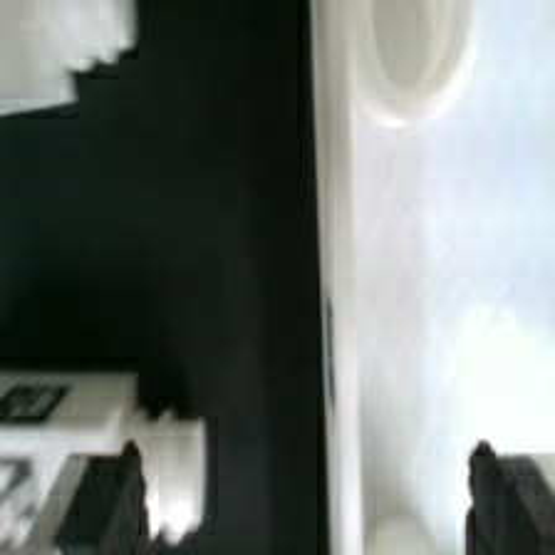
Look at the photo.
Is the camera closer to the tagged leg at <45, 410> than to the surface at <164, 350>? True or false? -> true
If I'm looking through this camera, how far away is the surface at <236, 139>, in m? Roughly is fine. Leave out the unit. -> 0.14
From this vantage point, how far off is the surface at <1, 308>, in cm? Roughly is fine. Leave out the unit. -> 14
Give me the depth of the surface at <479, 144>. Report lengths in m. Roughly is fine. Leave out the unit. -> 0.14
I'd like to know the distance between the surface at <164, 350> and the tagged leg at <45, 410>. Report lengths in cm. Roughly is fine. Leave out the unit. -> 4
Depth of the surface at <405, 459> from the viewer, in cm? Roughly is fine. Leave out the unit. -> 15
